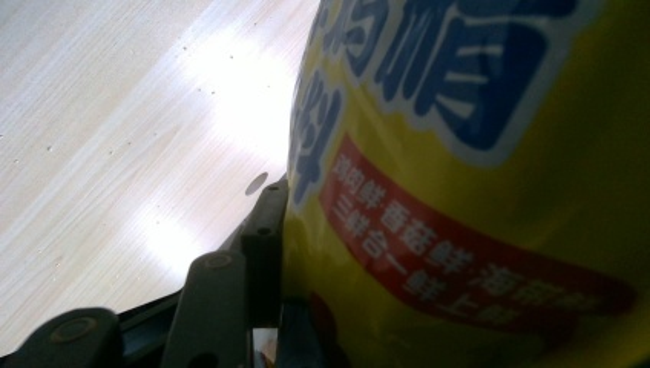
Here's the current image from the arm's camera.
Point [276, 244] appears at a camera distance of 0.087 m.
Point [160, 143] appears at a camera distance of 0.289 m.
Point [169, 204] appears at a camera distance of 0.382 m.
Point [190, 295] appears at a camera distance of 0.067 m.
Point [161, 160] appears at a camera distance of 0.309 m.
